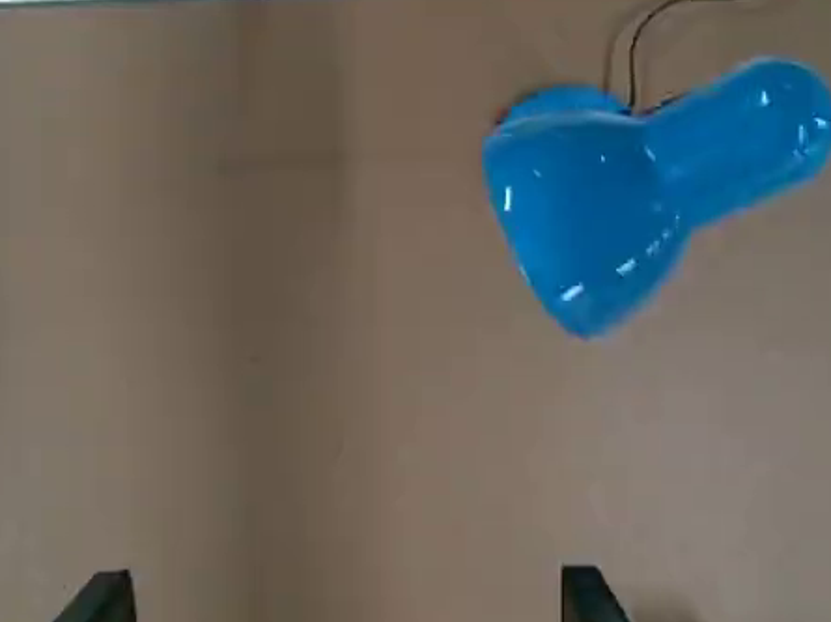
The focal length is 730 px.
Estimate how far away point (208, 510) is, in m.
0.60
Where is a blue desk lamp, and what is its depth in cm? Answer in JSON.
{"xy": [602, 189], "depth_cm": 29.8}
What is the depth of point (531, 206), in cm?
30.2
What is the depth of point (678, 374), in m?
0.62
